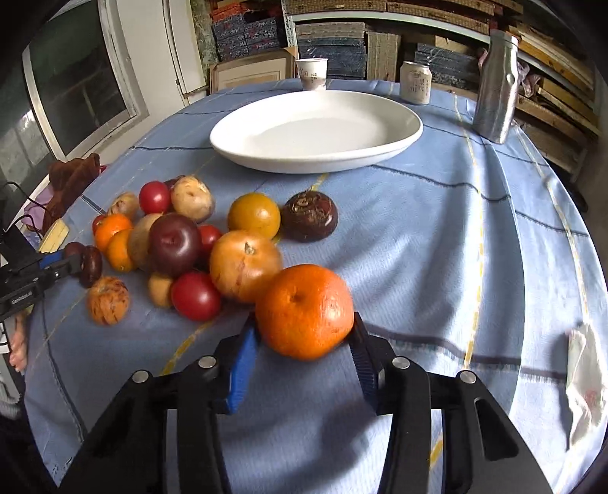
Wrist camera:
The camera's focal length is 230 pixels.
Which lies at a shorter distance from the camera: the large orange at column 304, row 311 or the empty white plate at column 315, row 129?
large orange
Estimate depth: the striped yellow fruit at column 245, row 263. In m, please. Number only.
0.119
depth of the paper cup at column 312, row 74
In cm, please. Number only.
39.5
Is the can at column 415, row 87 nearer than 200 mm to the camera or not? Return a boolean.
False
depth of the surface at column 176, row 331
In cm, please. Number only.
12.7
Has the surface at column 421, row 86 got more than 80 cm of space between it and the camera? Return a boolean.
False
